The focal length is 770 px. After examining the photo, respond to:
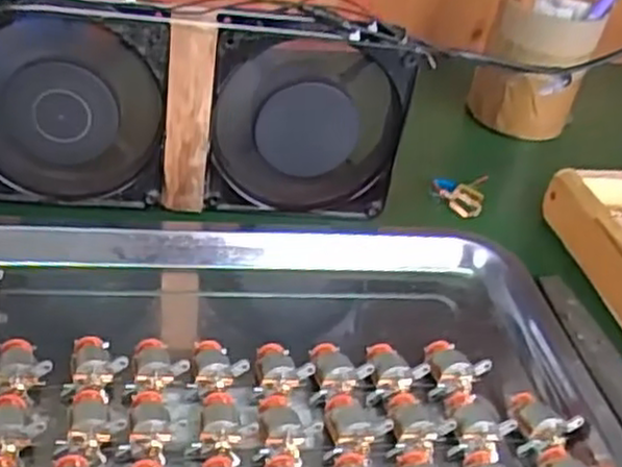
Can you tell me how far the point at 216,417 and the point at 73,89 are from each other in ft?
0.71

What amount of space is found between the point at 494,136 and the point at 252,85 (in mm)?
273

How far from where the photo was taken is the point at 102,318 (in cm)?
54.1

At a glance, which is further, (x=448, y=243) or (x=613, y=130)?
(x=613, y=130)

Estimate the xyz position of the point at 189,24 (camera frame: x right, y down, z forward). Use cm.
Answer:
(-6.7, -11.4, 42.7)

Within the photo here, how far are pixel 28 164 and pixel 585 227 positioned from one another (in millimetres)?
352

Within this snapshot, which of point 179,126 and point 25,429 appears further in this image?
point 179,126

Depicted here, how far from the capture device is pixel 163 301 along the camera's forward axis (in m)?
0.55

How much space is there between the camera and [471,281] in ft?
1.55

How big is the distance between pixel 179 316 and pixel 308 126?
0.17m

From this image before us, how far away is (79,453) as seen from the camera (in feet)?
1.04

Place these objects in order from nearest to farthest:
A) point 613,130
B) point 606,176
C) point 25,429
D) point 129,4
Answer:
point 25,429 < point 129,4 < point 606,176 < point 613,130

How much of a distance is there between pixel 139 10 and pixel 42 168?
0.381 ft

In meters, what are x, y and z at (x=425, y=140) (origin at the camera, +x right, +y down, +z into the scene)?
(0.102, -0.083, 0.700)

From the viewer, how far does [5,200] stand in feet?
1.57

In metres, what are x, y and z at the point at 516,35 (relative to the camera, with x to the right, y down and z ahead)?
(0.161, -0.155, 0.627)

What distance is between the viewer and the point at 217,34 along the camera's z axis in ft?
1.42

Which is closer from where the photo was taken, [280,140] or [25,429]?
[25,429]

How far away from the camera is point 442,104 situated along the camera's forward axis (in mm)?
695

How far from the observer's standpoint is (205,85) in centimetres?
44.5

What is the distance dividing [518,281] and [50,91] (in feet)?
0.96

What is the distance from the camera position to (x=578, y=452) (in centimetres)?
37.2

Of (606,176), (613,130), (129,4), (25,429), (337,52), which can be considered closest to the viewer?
(25,429)
